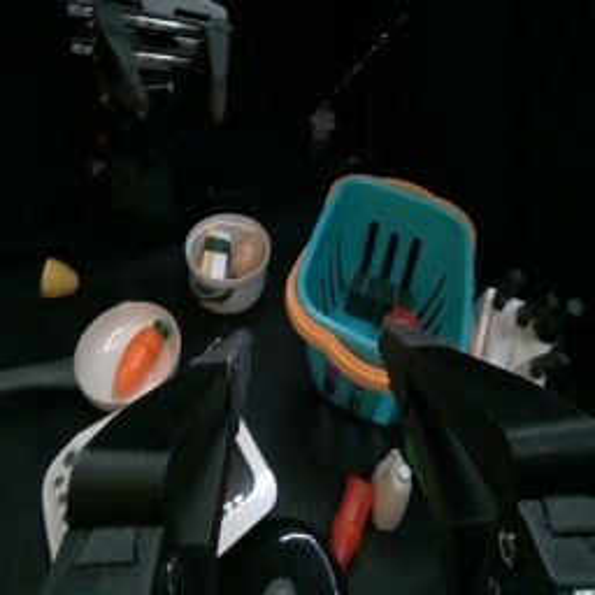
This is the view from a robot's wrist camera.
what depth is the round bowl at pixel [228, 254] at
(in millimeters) around 518 millimeters
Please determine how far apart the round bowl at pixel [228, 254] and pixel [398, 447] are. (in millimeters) around 294 millimeters
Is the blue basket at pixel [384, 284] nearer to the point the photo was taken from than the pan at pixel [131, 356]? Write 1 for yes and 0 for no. 0
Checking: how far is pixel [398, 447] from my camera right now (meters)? around 0.418 meters
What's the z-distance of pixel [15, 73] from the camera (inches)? around 23.0 inches
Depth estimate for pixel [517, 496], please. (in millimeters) around 70 millimeters
